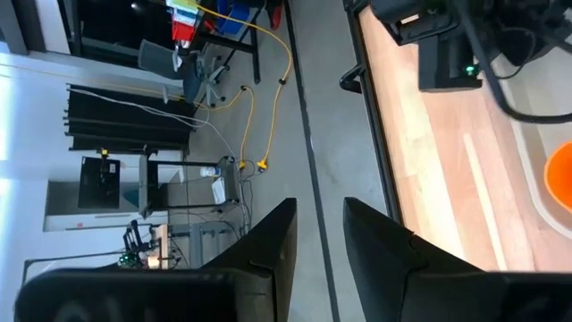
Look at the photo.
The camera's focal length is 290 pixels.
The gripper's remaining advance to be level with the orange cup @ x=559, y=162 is 7.8 inches.
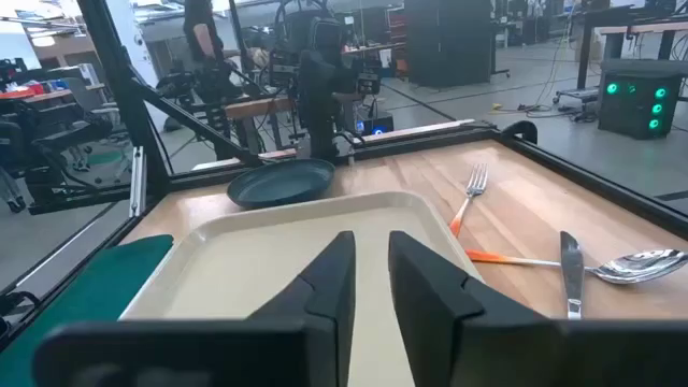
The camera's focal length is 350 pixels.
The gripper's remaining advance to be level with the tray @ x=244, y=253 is 12.4 inches.
